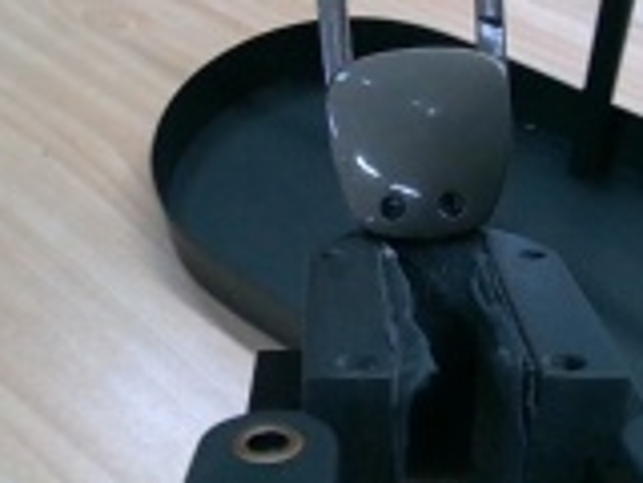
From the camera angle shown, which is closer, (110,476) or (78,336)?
(110,476)

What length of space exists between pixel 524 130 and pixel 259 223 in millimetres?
122

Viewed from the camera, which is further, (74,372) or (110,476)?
(74,372)

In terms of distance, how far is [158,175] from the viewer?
1.118ft

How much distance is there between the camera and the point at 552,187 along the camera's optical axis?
0.355 m

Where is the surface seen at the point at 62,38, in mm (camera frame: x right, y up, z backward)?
(-130, 102, -445)

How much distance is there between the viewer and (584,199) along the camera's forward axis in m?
0.350

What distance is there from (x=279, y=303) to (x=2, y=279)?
0.120 meters

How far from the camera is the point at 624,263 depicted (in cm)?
32.8

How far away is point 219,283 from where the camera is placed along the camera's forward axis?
31.9 centimetres

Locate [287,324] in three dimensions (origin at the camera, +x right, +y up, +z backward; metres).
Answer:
(-0.011, -0.028, -0.301)

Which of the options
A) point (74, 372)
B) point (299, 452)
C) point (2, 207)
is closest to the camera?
point (299, 452)

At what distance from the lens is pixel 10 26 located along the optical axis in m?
0.454

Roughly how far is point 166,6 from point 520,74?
19.7cm

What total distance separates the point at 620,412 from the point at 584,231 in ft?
0.909

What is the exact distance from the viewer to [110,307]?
330 mm

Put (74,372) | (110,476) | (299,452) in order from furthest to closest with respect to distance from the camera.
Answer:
1. (74,372)
2. (110,476)
3. (299,452)

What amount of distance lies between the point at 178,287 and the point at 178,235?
0.99 inches

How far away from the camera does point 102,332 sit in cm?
32.4

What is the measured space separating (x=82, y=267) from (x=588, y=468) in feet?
0.967

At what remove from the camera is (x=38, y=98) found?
0.414m

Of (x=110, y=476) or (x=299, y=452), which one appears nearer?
(x=299, y=452)

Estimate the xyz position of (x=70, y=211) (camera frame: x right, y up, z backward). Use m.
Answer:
(-0.103, 0.012, -0.365)
